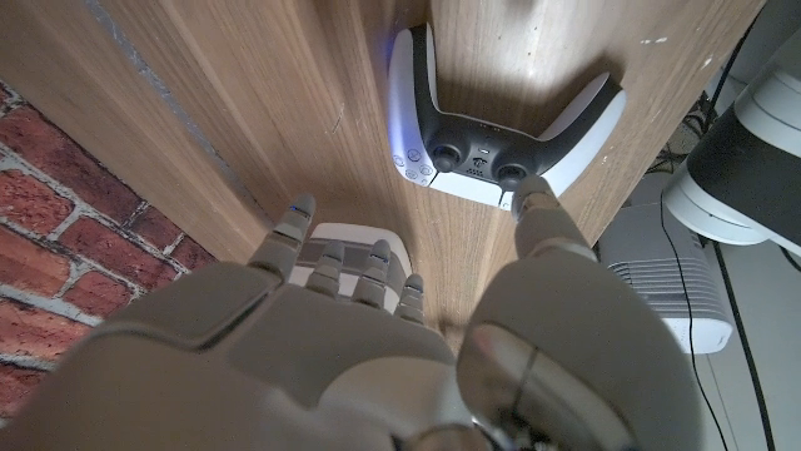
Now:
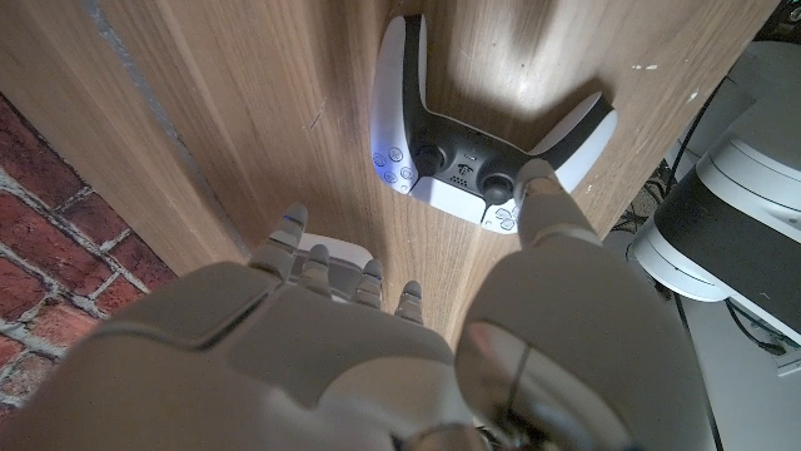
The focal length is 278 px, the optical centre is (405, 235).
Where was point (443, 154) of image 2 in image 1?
[458, 152]
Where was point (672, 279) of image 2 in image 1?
[707, 226]
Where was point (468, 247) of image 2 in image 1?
[489, 224]
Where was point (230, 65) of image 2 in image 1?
[255, 85]
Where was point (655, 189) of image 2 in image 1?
[694, 123]
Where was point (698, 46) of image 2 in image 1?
[710, 14]
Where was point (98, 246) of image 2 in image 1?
[161, 251]
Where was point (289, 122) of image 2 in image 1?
[312, 129]
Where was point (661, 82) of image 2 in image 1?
[672, 52]
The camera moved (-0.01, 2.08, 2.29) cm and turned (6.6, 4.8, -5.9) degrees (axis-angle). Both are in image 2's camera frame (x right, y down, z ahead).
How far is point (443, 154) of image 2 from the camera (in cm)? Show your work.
Same point in image 1: (458, 152)
Lens distortion: small
Corrected for the turn = (458, 152) rotated by (-6.6, -4.8, 5.9) degrees = (439, 191)
Parallax in y = 191 - 154 = 37 px
Pixels from centre = 191 - 235 = -44 px
Depth = (focal length * move down - pixels from centre * move ahead) / parallax = (278 * 2.08 - (-44) * 2.29) / 37 = (578.24 - (-100.76)) / 37 = 679 / 37 = 18.4 cm
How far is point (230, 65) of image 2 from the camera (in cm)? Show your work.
Same point in image 1: (255, 85)
Lens distortion: small, but non-square pixels can throw off triangulation
Depth ~ 24.2 cm
